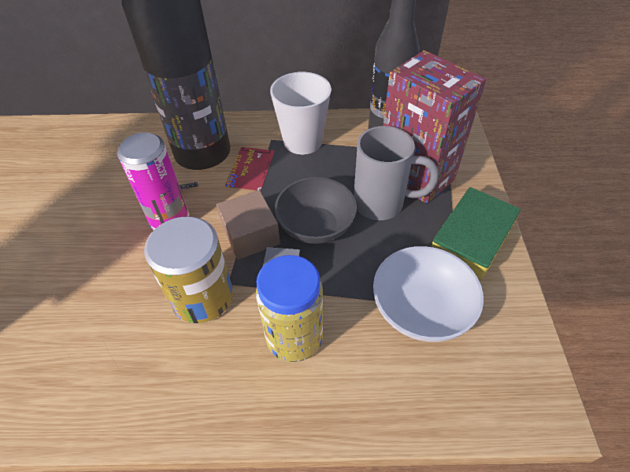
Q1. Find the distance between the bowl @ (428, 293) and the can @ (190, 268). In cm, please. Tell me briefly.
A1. They're about 27.6 centimeters apart.

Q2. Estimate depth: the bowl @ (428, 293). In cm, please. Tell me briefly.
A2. It's about 54.9 centimeters away.

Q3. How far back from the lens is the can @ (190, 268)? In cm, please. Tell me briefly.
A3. The camera is 45.1 centimeters from the can @ (190, 268).

